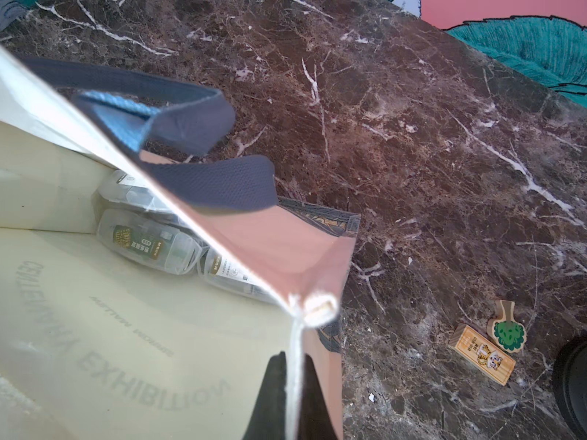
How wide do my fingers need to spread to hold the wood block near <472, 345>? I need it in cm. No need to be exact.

Roughly 3 cm

